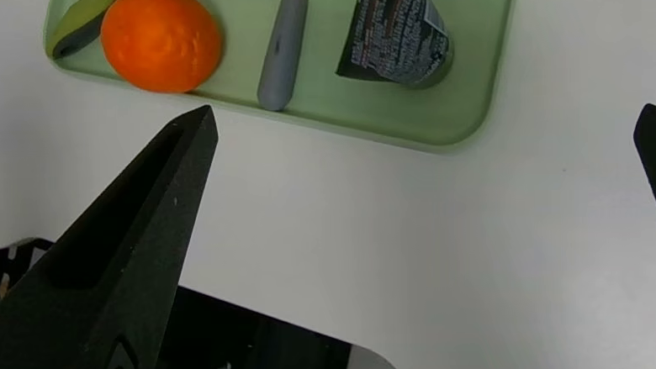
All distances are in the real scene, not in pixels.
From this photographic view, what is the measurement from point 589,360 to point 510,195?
0.358ft

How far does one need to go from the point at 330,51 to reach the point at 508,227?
0.173 meters

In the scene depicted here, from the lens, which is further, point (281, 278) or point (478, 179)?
point (281, 278)

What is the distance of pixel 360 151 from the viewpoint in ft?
1.250

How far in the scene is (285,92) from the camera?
0.390 meters

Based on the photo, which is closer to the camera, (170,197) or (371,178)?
(170,197)

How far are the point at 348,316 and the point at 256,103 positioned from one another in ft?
0.547

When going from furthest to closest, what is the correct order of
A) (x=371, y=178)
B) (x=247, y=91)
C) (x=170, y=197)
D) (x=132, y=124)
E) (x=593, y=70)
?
(x=132, y=124), (x=247, y=91), (x=371, y=178), (x=593, y=70), (x=170, y=197)

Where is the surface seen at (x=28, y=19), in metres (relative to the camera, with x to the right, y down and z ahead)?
(-0.261, -0.145, 0.493)

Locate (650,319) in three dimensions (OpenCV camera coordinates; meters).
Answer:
(0.191, 0.080, 0.312)

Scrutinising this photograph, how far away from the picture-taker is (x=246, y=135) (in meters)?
0.412

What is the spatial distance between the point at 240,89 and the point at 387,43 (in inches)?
7.07

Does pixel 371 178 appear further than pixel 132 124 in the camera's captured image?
No

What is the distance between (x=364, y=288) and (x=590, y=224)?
152mm

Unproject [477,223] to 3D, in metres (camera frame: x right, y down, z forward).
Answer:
(0.097, 0.025, 0.351)

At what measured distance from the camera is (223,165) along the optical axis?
1.370 ft

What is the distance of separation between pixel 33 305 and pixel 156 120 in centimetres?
38.0

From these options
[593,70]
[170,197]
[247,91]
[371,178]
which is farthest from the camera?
[247,91]

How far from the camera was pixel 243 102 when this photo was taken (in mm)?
413

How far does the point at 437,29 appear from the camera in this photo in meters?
0.313

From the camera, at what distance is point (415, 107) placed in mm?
367

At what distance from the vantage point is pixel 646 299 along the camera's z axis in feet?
1.029

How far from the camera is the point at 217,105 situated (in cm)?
41.8
